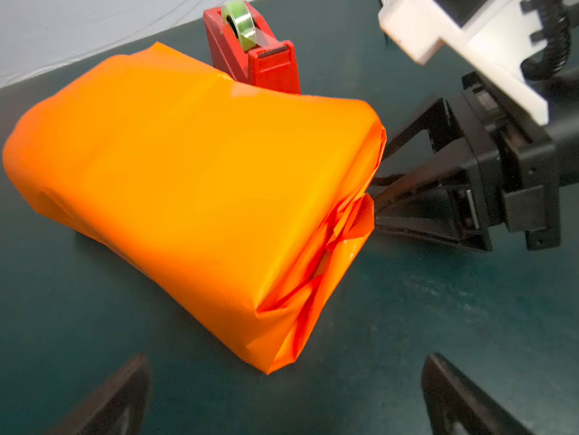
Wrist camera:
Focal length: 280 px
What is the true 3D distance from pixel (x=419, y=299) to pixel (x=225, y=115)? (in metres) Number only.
0.166

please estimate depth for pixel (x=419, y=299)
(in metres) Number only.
0.183

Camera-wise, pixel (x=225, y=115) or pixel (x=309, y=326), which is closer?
pixel (x=309, y=326)

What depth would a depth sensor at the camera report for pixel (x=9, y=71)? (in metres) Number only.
0.371

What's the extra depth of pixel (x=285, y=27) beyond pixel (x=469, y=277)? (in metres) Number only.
0.267

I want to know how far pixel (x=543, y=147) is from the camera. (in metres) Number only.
0.125

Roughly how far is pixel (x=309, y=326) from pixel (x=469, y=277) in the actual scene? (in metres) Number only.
0.118

